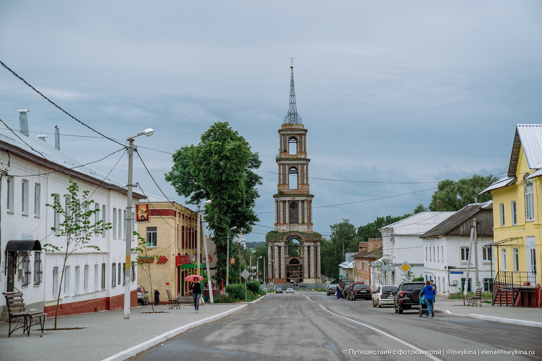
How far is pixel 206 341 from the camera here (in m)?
13.5

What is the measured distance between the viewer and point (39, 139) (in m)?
32.5

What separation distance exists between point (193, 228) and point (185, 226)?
4672mm

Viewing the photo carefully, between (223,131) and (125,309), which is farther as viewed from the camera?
(223,131)

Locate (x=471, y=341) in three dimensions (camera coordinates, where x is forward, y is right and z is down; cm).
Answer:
(1298, 467, 374)

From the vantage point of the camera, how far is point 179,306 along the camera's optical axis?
118 ft

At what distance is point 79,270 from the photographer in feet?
98.8

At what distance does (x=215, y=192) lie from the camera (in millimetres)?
51375

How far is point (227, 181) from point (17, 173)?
98.4 ft

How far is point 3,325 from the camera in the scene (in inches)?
727

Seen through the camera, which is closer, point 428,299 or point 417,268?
point 428,299

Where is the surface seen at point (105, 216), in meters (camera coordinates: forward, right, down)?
(34.28, -10.17, 2.21)

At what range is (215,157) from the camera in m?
50.4

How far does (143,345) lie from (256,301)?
4555cm

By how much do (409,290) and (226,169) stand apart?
84.8 ft

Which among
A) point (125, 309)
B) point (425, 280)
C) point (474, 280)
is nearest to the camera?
point (125, 309)

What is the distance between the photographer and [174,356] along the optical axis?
1101cm

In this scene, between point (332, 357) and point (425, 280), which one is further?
point (425, 280)

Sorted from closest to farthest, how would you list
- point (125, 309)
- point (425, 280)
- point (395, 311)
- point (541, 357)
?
point (541, 357) < point (125, 309) < point (395, 311) < point (425, 280)

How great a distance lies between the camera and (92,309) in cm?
3178

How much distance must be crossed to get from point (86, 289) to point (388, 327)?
19.6 metres

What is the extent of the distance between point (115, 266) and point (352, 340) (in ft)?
86.2

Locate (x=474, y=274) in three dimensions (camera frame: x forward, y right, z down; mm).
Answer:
(50281, 18334, 8485)
